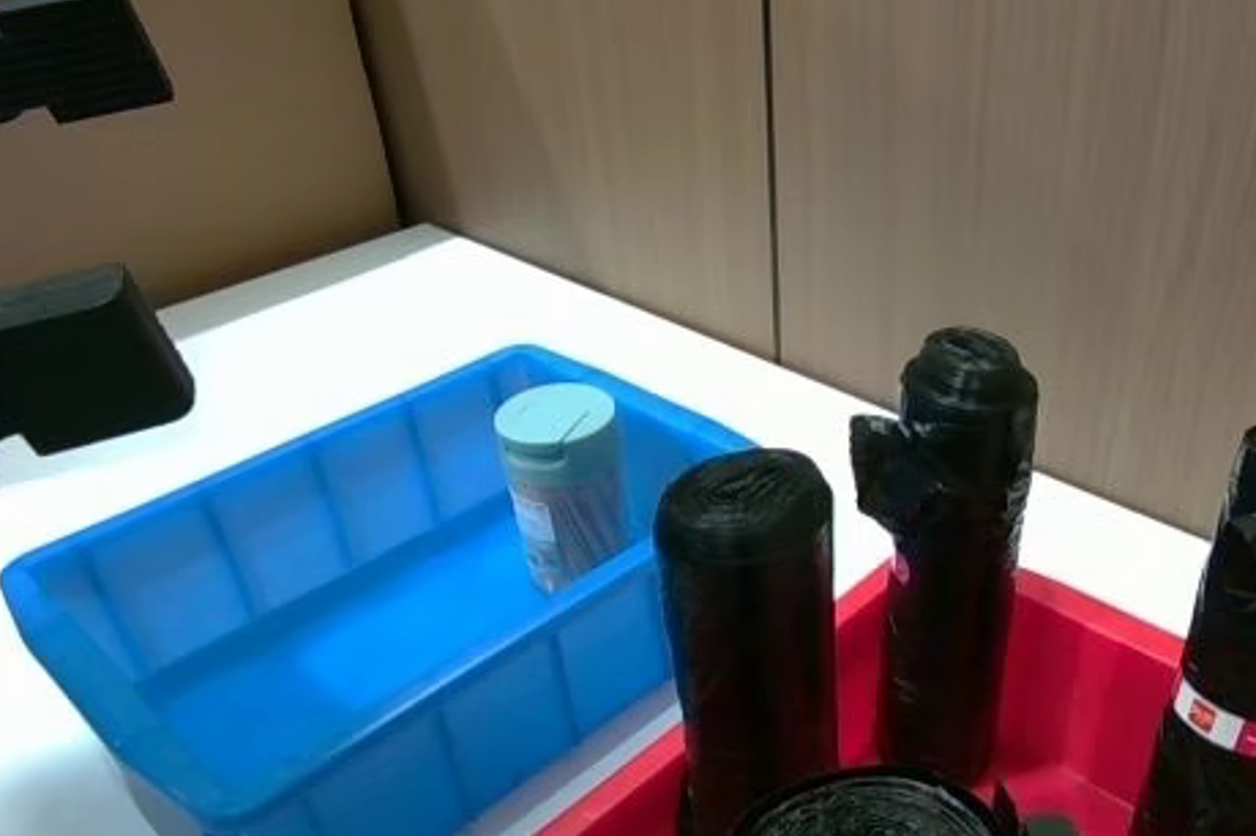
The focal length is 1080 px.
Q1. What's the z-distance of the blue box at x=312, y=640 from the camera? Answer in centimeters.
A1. Depth: 45 centimeters.

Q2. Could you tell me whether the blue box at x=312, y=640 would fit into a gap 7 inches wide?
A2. No.

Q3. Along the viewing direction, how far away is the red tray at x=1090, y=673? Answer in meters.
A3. Roughly 0.36 meters.

